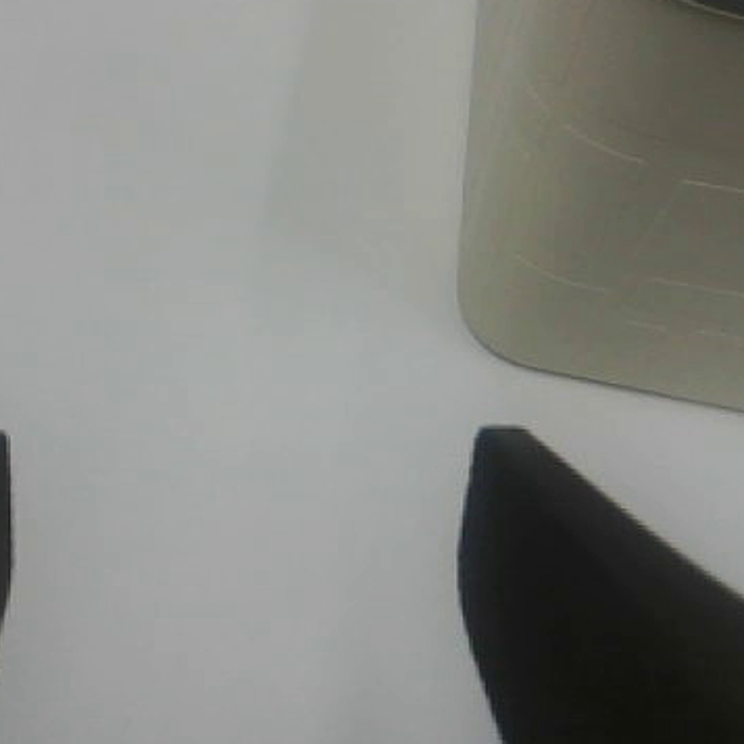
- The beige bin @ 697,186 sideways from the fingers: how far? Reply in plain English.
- Lining my fingers up with the beige bin @ 697,186 takes a sideways move of 136 millimeters to the right.
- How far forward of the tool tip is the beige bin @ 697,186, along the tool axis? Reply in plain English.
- Looking down the gripper's axis, the fingertips are behind the beige bin @ 697,186 by 183 millimeters.
